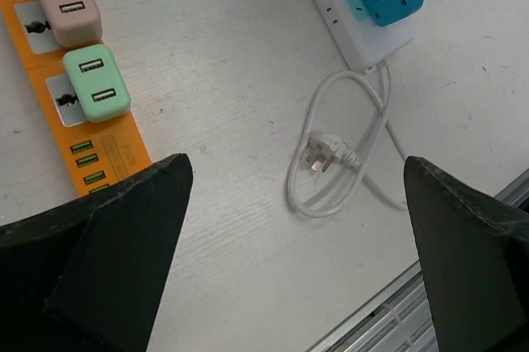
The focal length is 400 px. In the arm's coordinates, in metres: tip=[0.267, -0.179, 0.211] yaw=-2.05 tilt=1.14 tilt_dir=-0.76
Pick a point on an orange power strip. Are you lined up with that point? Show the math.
Orange power strip: pixel (108, 149)
Where the gripper would land if it went straight down: (180, 177)
Gap right in the image ≈ -0.056 m
Gap up in the image ≈ 0.017 m
Image right, in the arm's axes = (cos(yaw), sin(yaw)) = (cos(-2.05), sin(-2.05)) = (-0.461, -0.887)
Image up, in the arm's axes = (-sin(yaw), cos(yaw)) = (0.887, -0.461)
Move = gap right × image right + gap up × image up = -0.056 × (-0.461, -0.887) + 0.017 × (0.887, -0.461) = (0.041, 0.042) m
Goal = tip + move = (0.267, -0.179) + (0.041, 0.042) = (0.308, -0.137) m
Distance to move = √(0.041² + 0.042²) = 0.059 m
Lined up (within 0.02 m)? 0.059 ≥ 0.02, so no
